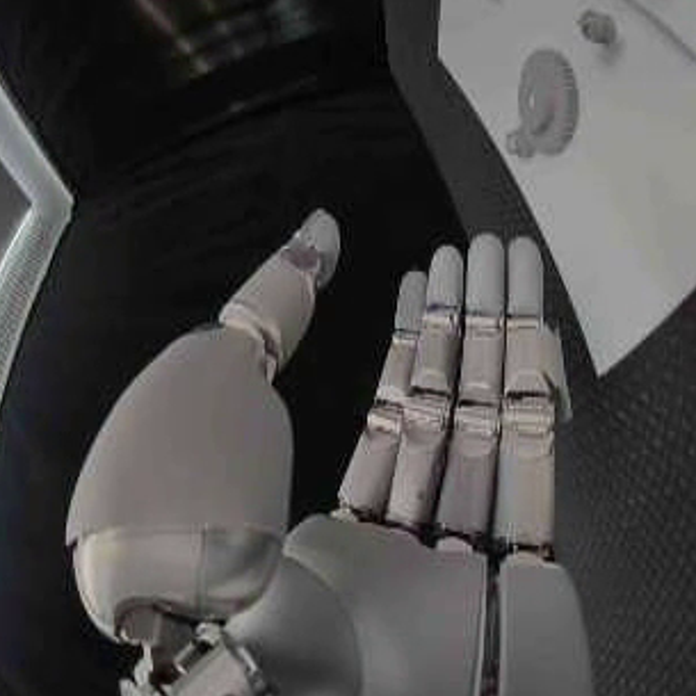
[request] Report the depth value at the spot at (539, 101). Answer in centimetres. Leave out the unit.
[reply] 16.0
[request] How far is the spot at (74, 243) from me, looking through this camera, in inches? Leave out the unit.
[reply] 39.7
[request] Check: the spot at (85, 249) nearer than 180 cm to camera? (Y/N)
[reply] Y
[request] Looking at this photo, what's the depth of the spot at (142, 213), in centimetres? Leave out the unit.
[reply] 102.2
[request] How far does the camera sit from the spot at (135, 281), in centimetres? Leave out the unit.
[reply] 93.7
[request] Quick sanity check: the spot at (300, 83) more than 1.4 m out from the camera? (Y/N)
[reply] N
